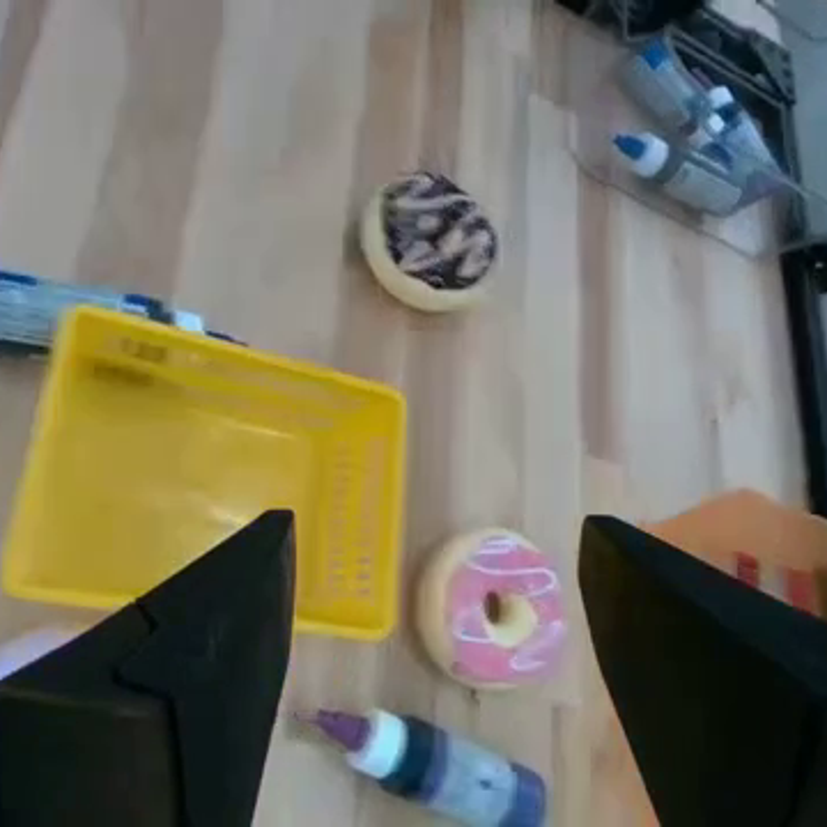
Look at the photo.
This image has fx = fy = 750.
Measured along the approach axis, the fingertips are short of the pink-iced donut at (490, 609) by 23 cm.
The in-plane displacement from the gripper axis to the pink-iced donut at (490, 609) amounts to 5 cm to the right and 17 cm down.
